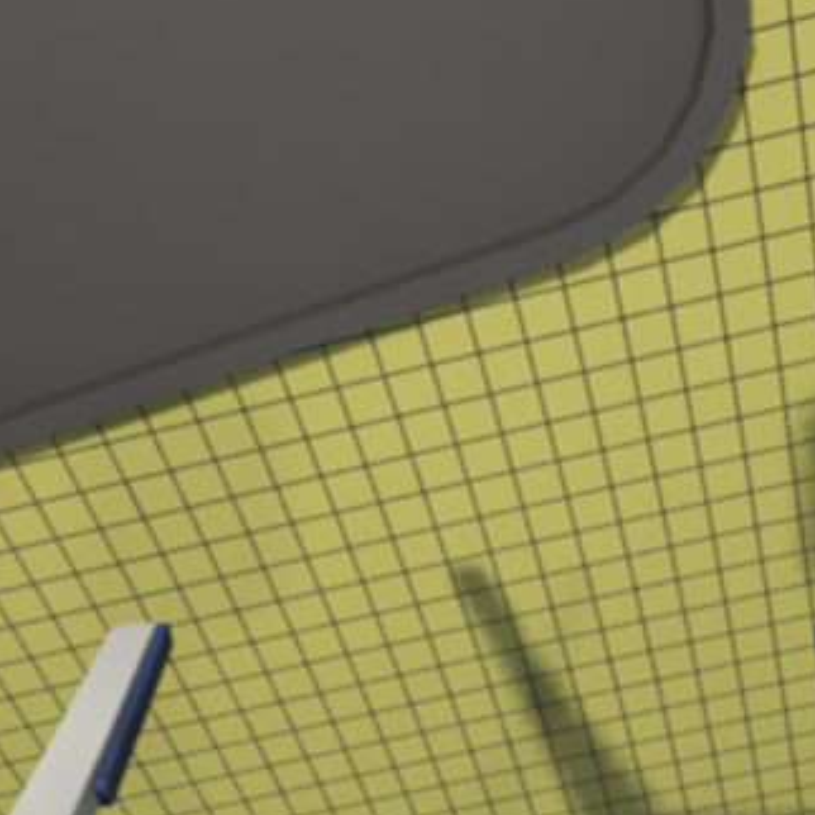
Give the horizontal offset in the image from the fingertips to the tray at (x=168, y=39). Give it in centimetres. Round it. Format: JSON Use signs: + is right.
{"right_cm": -6}
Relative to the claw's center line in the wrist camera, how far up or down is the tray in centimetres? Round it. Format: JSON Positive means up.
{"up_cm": 6}
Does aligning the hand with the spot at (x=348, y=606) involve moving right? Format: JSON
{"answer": false}
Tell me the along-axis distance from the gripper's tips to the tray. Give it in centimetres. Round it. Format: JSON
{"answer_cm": 10}
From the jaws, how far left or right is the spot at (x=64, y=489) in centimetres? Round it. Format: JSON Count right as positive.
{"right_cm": -11}
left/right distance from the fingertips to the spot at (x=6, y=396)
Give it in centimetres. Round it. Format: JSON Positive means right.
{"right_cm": -11}
